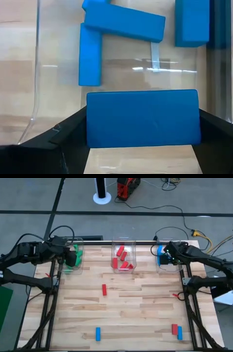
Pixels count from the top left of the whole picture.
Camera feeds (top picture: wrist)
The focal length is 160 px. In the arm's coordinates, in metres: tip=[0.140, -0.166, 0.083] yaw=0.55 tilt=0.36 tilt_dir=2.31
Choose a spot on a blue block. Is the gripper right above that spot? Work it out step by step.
Blue block: pixel (144, 118)
Going straight down, the gripper lands at: (142, 112)
Offset right in the picture ≈ 0.000 m
Offset up in the picture ≈ 0.001 m
Picture right, in the arm's axes = (cos(yaw), sin(yaw)) = (cos(0.55), sin(0.55)) = (0.853, 0.523)
Picture up, in the arm's axes = (-sin(yaw), cos(yaw)) = (-0.523, 0.853)
Move = offset right × picture right + offset up × picture up = 0.000 × (0.853, 0.523) + 0.001 × (-0.523, 0.853) = (-0.001, 0.001) m
Goal = tip + move = (0.140, -0.166) + (-0.001, 0.001) = (0.139, -0.165) m
Length of the move = √((-0.001)² + 0.001²) = 0.001 m
Lined up (within 0.02 m)? 0.001 < 0.02, so yes
